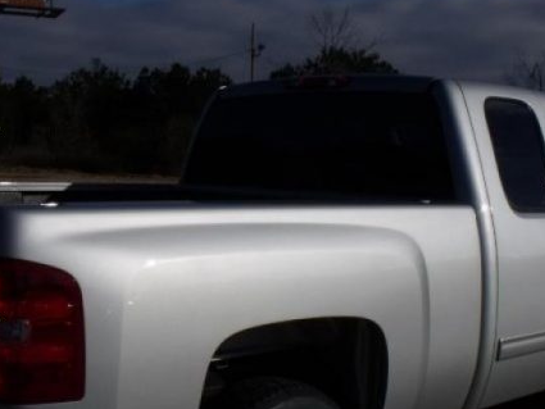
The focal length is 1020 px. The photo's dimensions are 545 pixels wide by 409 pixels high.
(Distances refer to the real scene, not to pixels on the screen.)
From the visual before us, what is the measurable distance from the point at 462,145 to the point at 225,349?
156 centimetres

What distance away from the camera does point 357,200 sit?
15.7ft

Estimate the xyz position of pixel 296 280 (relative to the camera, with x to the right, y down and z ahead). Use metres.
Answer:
(0.09, 0.27, 3.59)

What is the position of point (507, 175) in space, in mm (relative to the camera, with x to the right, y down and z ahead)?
(1082, -134, 4746)

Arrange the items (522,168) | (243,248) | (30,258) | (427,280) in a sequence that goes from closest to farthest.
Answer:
(30,258) < (243,248) < (427,280) < (522,168)

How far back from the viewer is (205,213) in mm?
3464

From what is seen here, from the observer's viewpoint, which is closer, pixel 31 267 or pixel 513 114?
pixel 31 267

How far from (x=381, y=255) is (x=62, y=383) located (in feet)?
4.73

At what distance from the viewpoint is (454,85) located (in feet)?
15.7

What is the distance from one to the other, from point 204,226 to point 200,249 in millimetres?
124

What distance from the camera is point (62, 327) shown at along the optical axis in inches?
116

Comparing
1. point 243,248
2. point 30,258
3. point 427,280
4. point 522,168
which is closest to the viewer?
point 30,258

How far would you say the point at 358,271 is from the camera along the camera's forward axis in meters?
3.80

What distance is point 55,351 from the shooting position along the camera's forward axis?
2.95 metres

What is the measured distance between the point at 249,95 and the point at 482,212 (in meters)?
1.70

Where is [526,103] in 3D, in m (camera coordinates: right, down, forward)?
(1.26, -0.50, 5.12)

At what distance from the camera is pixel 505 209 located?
4580 mm

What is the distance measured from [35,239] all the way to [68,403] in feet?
1.64

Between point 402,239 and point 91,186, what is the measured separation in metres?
2.30

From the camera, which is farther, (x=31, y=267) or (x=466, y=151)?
(x=466, y=151)

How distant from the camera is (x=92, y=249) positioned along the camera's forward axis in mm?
3037

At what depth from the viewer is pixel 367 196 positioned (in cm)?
493
